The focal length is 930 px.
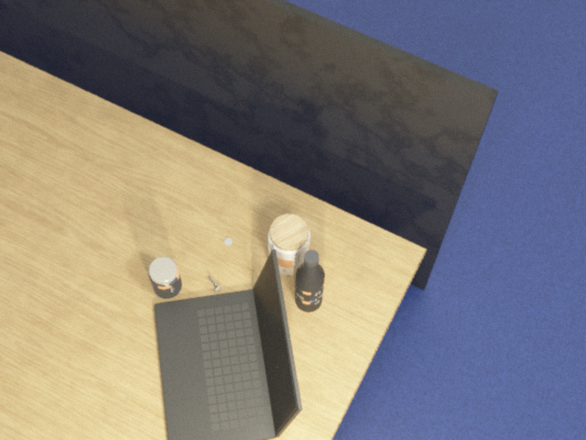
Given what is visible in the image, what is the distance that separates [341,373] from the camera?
194.6cm

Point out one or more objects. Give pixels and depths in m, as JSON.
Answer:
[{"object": "jar", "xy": [165, 277], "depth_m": 1.933}, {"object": "laptop", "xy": [229, 363], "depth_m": 1.940}]

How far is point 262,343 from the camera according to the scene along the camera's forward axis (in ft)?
6.39

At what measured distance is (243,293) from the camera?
2009 millimetres

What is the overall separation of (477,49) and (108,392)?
177.4 cm

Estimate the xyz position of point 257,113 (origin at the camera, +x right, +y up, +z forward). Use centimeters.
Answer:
(-8.7, 26.3, 229.3)

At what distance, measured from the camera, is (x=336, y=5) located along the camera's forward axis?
3.14m

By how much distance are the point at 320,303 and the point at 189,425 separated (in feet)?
1.24

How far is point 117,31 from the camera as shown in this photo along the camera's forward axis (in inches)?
90.23

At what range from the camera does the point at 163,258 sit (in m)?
1.95

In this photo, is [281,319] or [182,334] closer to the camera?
[281,319]

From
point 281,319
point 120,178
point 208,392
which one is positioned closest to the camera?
point 281,319

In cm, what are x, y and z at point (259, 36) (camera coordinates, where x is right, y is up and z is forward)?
(-7.2, 39.6, 200.5)

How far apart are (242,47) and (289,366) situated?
744 millimetres

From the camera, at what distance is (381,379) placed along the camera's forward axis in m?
2.58

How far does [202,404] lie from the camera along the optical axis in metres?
1.90

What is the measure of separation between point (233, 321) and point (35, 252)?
0.47 m

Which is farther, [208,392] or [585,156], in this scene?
[585,156]
